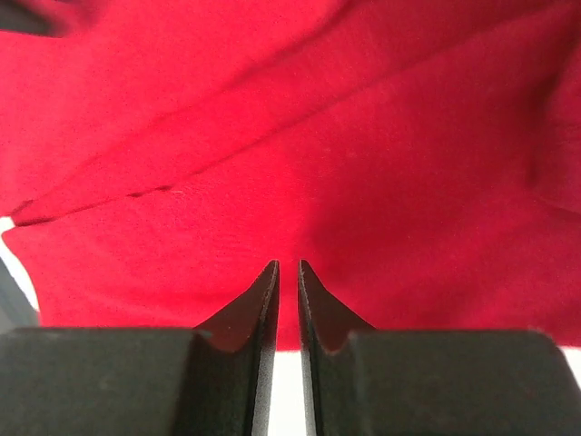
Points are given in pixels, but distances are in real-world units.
How distant is the point at (46, 238) from the point at (379, 176)? Reply in plain English.
~9.5 in

How distant is the point at (76, 180) from the point at (39, 94)? Reply in plain English.
~2.2 in

How distant is the point at (37, 227) from the point at (435, 225)? Reply in plain English.
~10.5 in

Where along the depth axis is the point at (290, 371), counting from the camera? Reply in plain English.
The camera is 8.0 in from the point at (290, 371).

Is the point at (46, 238) at less than 5.1 in from the camera? Answer yes or no.
No.

Estimate depth: the point at (37, 227). Reply in plain English.
It's roughly 10.1 in from the lens.

Check which of the point at (39, 94) and the point at (379, 176) is farther from the camera. Reply in plain English.
The point at (39, 94).

I'm trying to tell which is farther from the camera, the point at (76, 180) or the point at (435, 225). Reply in plain English.
The point at (76, 180) is farther.

